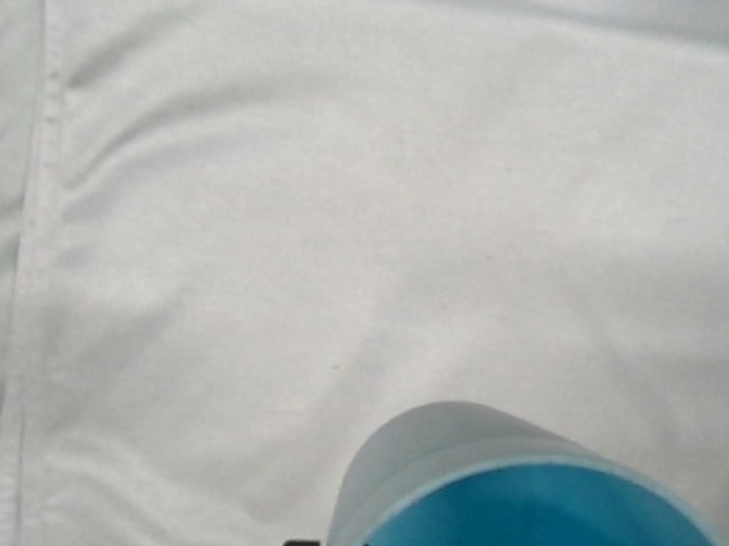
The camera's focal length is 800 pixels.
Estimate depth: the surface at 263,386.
43.0 cm, roughly.
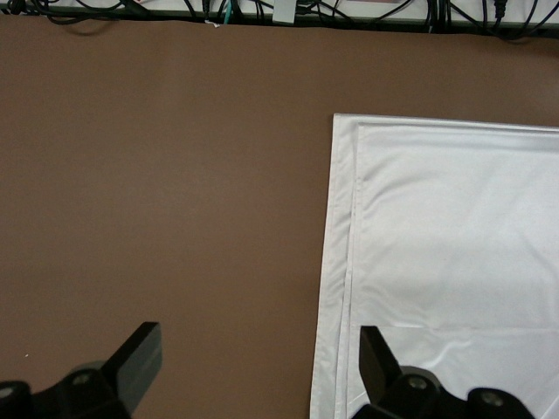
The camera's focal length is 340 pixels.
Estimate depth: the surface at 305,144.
59.8 cm, roughly.
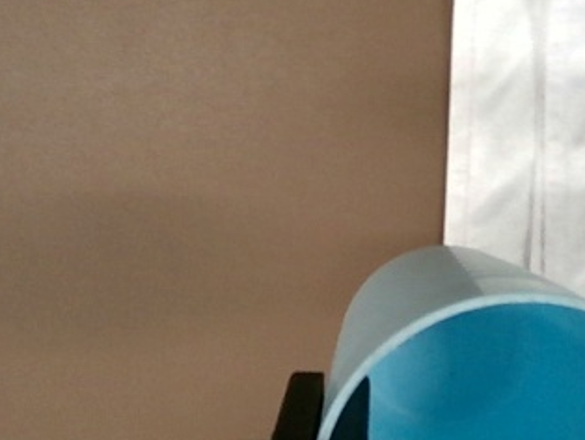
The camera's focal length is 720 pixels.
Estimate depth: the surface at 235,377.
37.3 cm, roughly.
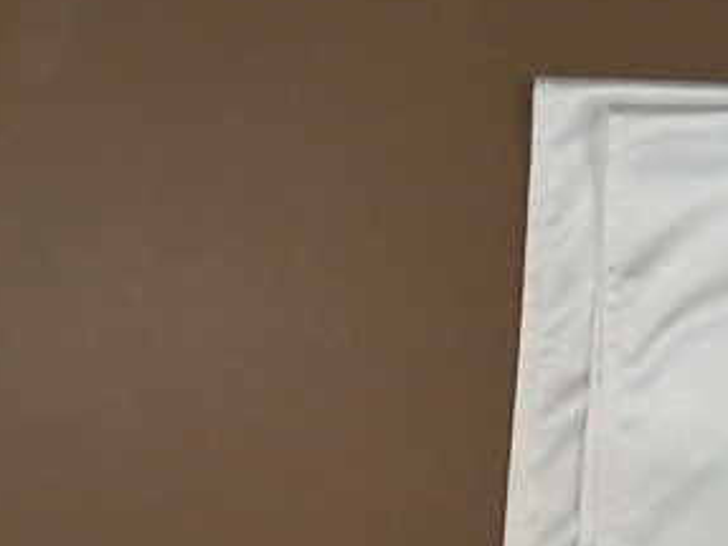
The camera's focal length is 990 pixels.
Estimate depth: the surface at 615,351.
57.5 cm, roughly.
